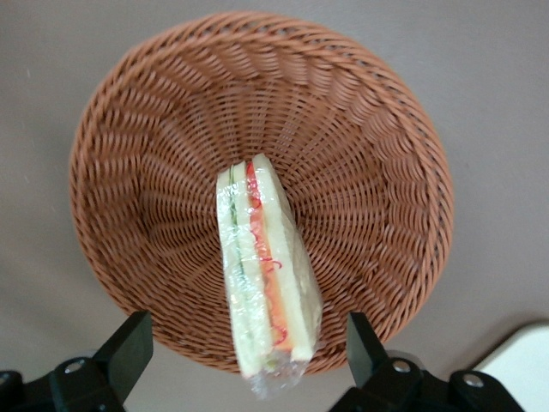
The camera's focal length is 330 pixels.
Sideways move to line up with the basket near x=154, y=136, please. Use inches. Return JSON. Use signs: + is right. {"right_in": -3.6}
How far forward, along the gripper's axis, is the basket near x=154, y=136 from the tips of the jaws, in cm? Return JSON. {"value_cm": 13.5}
